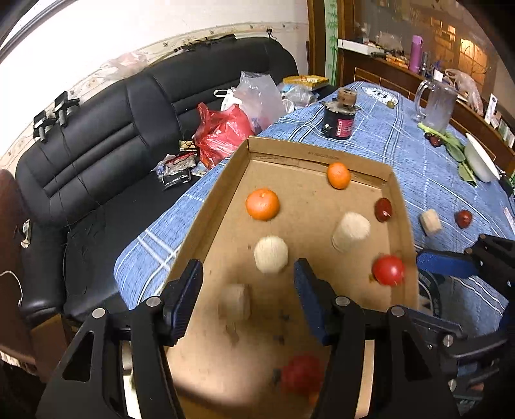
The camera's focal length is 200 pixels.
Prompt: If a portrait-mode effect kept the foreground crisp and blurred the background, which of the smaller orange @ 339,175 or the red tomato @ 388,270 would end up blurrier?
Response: The smaller orange

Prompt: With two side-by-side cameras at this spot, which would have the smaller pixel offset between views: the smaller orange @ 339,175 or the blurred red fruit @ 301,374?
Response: The smaller orange

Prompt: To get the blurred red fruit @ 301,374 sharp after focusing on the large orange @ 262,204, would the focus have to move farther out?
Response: No

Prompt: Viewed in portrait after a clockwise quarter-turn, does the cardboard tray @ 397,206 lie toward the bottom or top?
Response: Bottom

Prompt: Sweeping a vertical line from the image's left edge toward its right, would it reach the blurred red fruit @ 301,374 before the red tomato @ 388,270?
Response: Yes

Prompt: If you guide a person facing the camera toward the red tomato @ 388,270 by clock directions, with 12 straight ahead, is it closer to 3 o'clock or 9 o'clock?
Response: 9 o'clock

